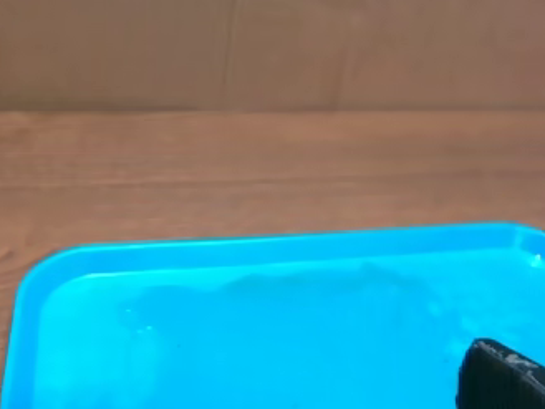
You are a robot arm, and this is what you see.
1. which one closer to camera, pixel (409, 105) or pixel (188, 158)? Answer in a sentence.
Looking at pixel (409, 105) and pixel (188, 158), what sits nearer the lens is pixel (188, 158).
2. How far off is pixel (22, 325) from whoever took this picture? Answer in a sentence.
Pixel (22, 325) is at a depth of 29.4 cm.
3. How much distance separates the camera from pixel (149, 139)? Answer in a sentence.
From where the picture was taken, pixel (149, 139) is about 53.8 cm away.
4. Say the depth of pixel (0, 325). Answer in a sentence.
The camera is separated from pixel (0, 325) by 30.8 cm.
5. Guess how far pixel (100, 297) is from the lens. Answer in a sentence.
The range from the camera to pixel (100, 297) is 33.7 cm.
6. camera to pixel (274, 19) distance pls
Answer in a sentence.
The depth of pixel (274, 19) is 58.6 cm.
